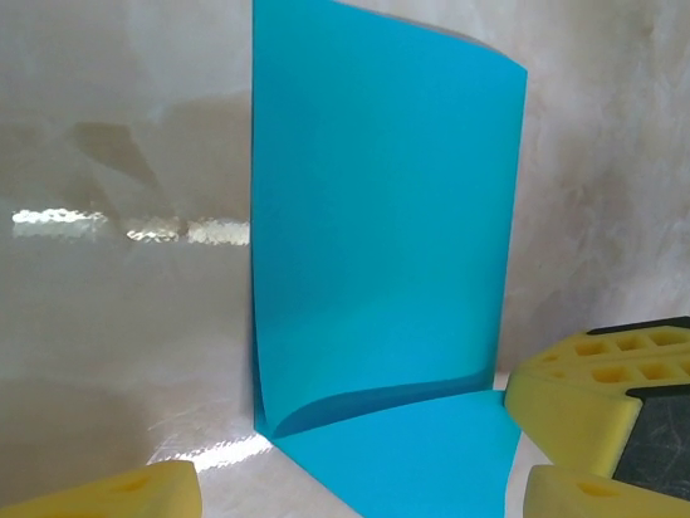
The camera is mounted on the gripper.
How far sideways, vertically and forward or back is the teal-blue paper seen at column 387, row 120 from the tool tip?
[1] right: 0.6 cm, down: 5.9 cm, forward: 6.3 cm
[2] right: 0.6 cm, up: 5.9 cm, forward: 6.3 cm
Answer: 2
